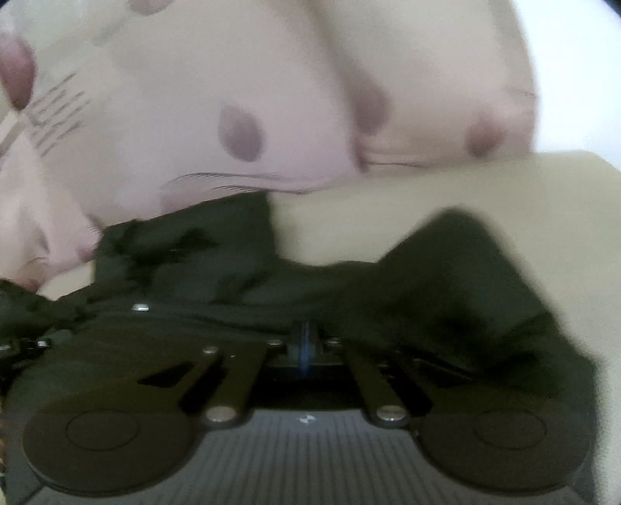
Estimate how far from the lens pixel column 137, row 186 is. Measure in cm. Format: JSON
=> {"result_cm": 35.1}
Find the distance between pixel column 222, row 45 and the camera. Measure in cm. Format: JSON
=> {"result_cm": 24.7}
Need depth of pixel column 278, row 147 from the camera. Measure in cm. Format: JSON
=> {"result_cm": 33.4}
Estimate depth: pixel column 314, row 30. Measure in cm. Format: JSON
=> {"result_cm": 23.8}
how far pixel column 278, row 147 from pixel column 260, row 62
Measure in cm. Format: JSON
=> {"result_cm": 10.8}
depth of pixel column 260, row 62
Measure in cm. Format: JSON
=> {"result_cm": 26.4}
